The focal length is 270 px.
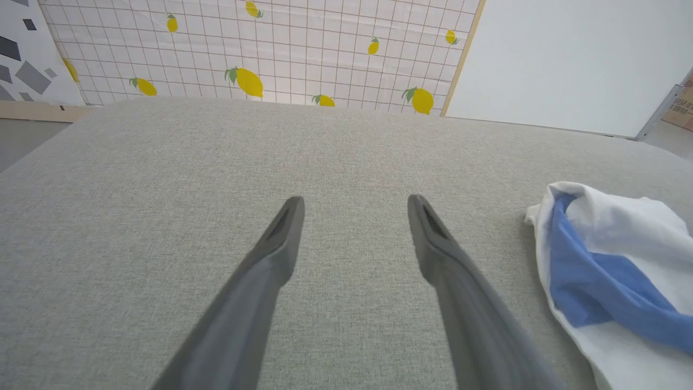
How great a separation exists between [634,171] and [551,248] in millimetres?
333

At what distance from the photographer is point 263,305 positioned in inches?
2.87

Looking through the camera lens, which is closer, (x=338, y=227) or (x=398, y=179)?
(x=338, y=227)

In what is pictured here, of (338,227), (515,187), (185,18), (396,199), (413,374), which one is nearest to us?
(413,374)

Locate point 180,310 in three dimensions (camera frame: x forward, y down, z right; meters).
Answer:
(0.162, 0.078, -0.104)

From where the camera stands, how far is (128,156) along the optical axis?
0.902ft

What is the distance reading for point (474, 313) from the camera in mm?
62

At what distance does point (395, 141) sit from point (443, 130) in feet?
0.323

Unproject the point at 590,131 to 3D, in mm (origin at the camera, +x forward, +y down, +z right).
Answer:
(1261, -267, 1204)

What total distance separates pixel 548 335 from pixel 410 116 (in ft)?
1.148

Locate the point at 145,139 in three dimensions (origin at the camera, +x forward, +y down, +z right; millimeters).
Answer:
(302, -54, -234)

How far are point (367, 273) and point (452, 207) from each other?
0.116 meters

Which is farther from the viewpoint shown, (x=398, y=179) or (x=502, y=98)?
(x=502, y=98)

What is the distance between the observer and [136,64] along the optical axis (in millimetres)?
826

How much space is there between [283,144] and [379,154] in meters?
0.115

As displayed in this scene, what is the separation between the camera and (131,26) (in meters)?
0.755

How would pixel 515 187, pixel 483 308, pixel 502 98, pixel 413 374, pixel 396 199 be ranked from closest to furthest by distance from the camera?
1. pixel 483 308
2. pixel 413 374
3. pixel 396 199
4. pixel 515 187
5. pixel 502 98

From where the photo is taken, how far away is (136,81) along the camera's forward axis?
862mm

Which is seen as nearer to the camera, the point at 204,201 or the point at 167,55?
the point at 204,201

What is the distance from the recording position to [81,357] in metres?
0.135

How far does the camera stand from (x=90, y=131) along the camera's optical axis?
0.315m

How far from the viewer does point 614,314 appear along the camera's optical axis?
0.524ft

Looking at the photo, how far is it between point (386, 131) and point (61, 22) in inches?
41.52
